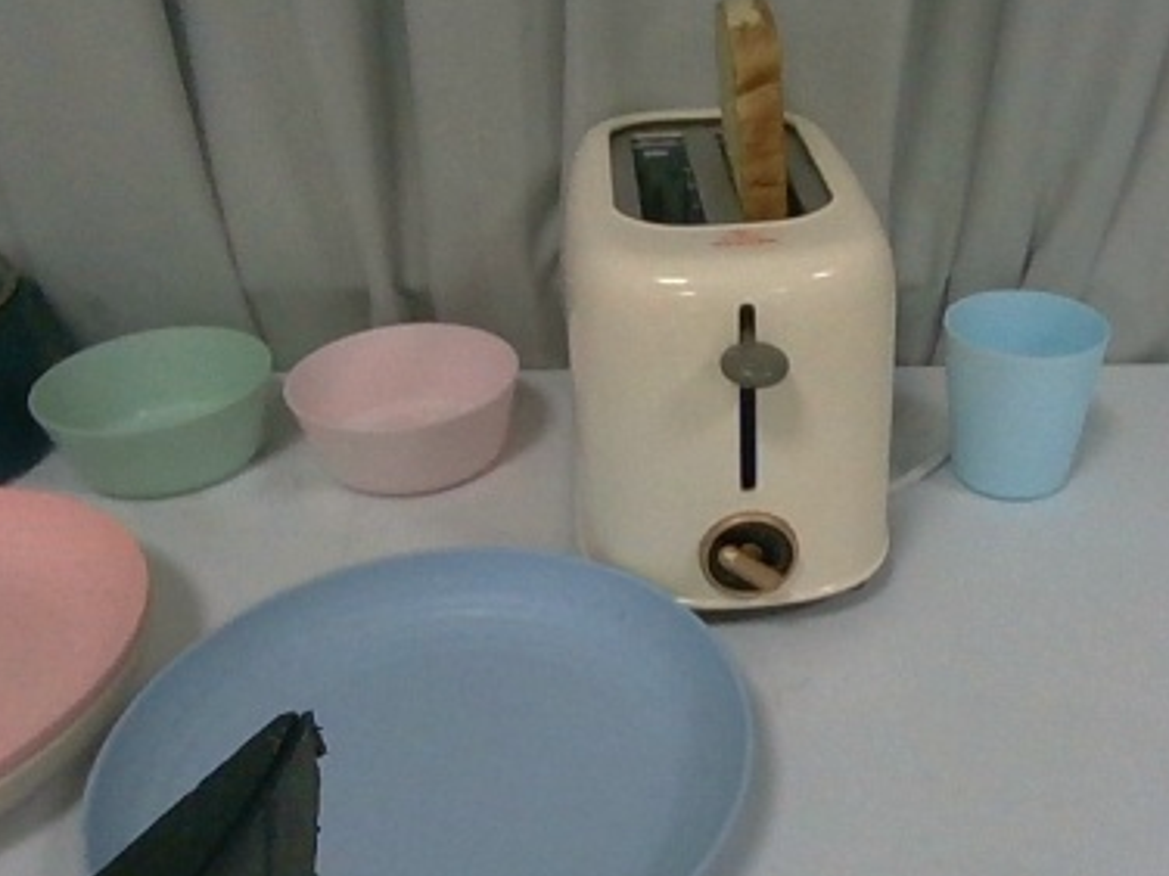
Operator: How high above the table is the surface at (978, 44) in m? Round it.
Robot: 0.19
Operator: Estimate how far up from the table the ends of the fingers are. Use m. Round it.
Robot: 0.27
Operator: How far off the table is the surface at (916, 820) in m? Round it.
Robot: 0.00
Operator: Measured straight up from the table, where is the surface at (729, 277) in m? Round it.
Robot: 0.16
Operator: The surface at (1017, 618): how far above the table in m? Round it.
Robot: 0.00
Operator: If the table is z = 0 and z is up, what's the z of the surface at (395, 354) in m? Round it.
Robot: 0.03
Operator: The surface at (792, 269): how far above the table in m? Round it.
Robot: 0.16
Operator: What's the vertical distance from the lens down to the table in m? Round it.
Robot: 0.34
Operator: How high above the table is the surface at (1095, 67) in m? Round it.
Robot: 0.18
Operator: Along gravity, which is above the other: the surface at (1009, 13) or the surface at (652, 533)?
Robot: surface at (1009, 13)
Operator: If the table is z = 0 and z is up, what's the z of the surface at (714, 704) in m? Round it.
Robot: 0.02
